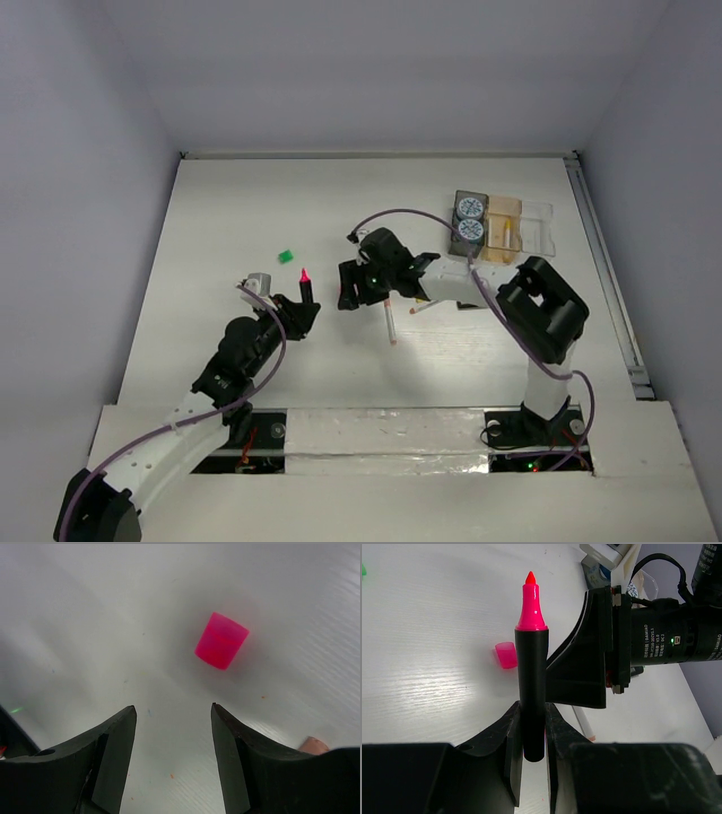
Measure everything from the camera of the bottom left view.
Prompt: To grasp the pink cap near (x=221, y=640), what opening width is needed?
Response: Around 2.6 cm

Prompt: Find the distance between the pink cap near (x=221, y=640) and the camera.
Response: Around 14.5 cm

